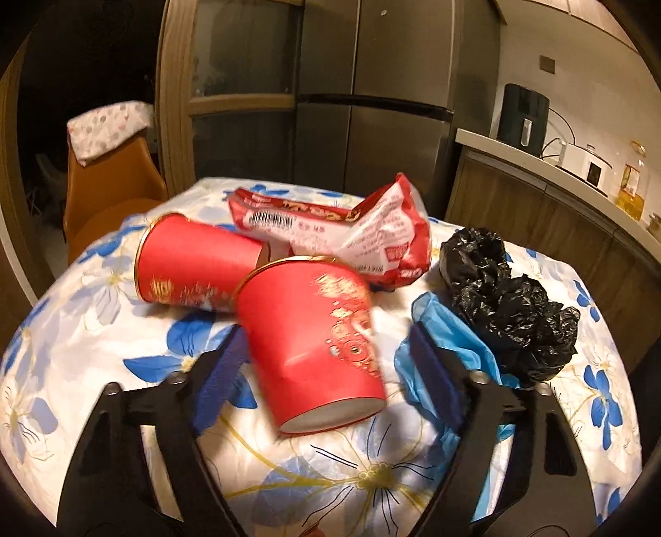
Which is further into the scene, the surface at (x=472, y=409) or the surface at (x=255, y=150)?
The surface at (x=255, y=150) is the more distant one.
Which is further into the scene, the surface at (x=485, y=345) or the surface at (x=291, y=211)?
The surface at (x=291, y=211) is the more distant one.
Which is further into the scene, the surface at (x=448, y=132) or the surface at (x=225, y=213)?
The surface at (x=448, y=132) is the more distant one.
What depth would a depth sensor at the camera report for the surface at (x=457, y=426)?
The camera is 5.9 centimetres from the surface at (x=457, y=426).
how far is it the surface at (x=457, y=426) to the surface at (x=485, y=345)
Best guess: 8.8 centimetres.
